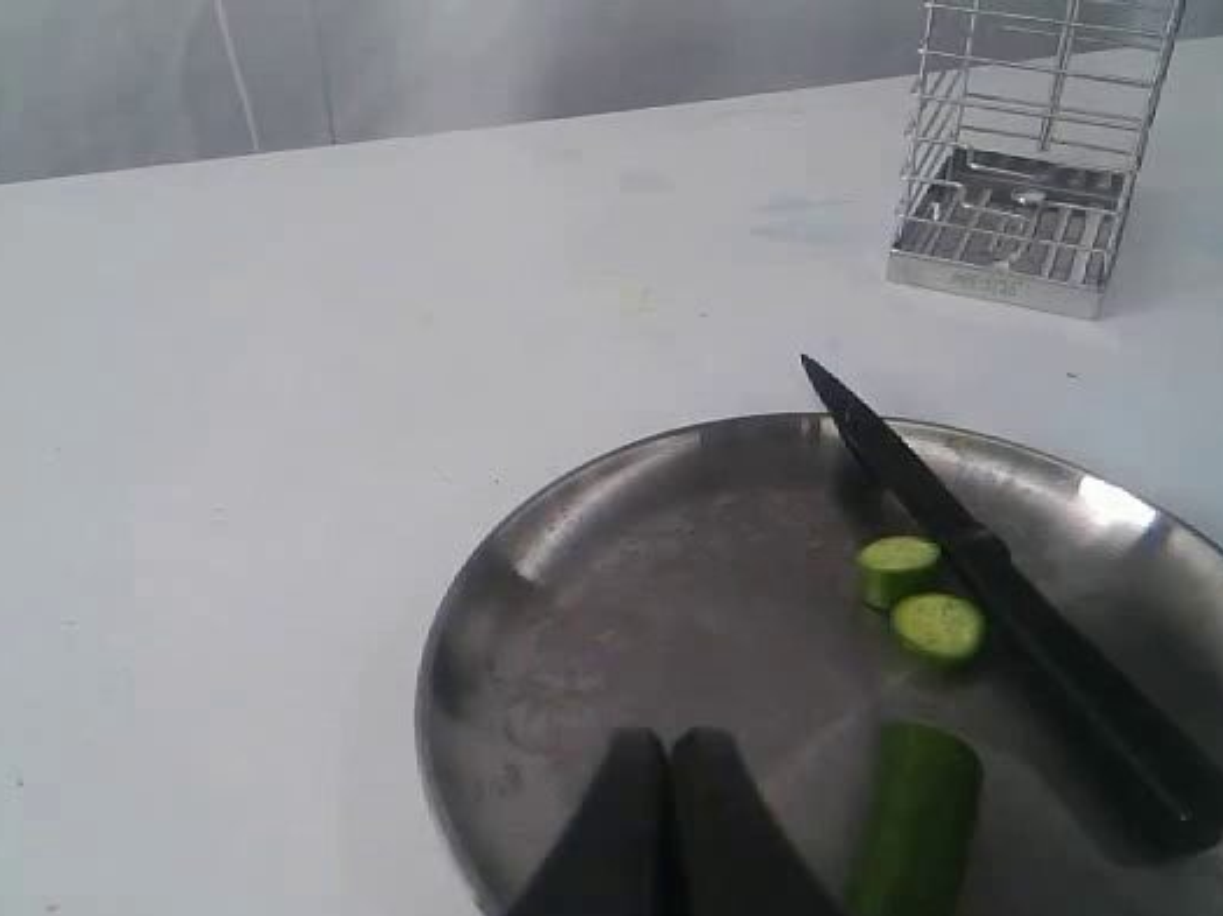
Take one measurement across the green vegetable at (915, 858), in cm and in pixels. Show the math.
True span ≈ 2.4 cm
Endpoints: (860, 847), (963, 869)
Apparent span = √((963 − 860)² + (869 − 847)²) = 105 px
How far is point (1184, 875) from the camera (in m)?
0.288
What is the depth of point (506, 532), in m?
0.376
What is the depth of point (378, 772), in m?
0.312
